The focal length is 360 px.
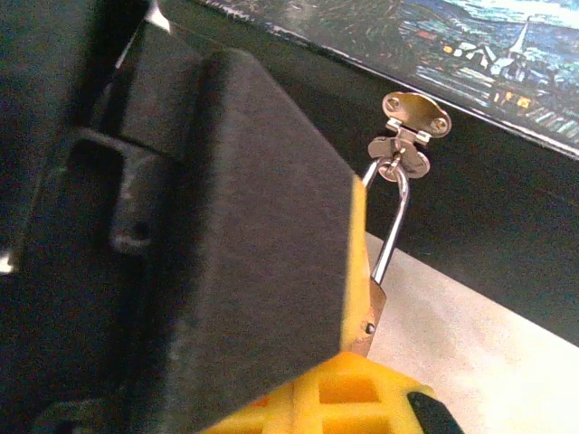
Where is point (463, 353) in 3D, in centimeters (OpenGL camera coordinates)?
(7.4, -5.6, -14.9)

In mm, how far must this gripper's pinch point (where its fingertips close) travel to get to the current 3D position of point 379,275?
40

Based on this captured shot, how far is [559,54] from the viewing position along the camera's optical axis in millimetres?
122

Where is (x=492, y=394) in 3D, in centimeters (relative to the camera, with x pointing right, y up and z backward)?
(8.1, -7.0, -14.1)

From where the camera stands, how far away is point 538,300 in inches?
5.81

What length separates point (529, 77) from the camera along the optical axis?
11.5 cm

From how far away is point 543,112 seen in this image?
0.348 ft

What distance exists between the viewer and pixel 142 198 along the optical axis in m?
0.05

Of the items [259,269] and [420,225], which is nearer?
[259,269]

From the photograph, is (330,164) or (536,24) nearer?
(330,164)

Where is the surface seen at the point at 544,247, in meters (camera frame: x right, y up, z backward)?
(0.092, -0.010, -0.127)

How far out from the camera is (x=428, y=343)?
15.1cm

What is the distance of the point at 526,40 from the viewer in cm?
12.6

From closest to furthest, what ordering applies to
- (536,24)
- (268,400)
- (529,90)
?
(268,400) → (529,90) → (536,24)

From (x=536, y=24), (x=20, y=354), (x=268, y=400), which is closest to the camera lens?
(x=20, y=354)

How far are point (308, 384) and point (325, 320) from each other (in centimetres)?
1.3

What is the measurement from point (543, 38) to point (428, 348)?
0.415 ft

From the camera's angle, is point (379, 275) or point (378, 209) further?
point (378, 209)

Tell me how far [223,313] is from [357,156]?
4.25 inches

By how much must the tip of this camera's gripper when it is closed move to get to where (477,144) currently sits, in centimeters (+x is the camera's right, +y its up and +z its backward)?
(5.9, 6.0, -1.8)

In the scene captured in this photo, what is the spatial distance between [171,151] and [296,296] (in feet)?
0.10

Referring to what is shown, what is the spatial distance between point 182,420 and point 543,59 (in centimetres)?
14.9

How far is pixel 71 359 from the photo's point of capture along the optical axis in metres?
0.04

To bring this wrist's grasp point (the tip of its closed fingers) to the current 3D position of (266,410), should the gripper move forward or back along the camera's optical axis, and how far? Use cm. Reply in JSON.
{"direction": "back", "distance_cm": 3.5}

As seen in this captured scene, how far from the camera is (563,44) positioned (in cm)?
12.5

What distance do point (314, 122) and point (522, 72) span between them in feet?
0.24

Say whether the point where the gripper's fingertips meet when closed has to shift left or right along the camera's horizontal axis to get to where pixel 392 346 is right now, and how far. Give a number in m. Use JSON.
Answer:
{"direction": "right", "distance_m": 0.043}
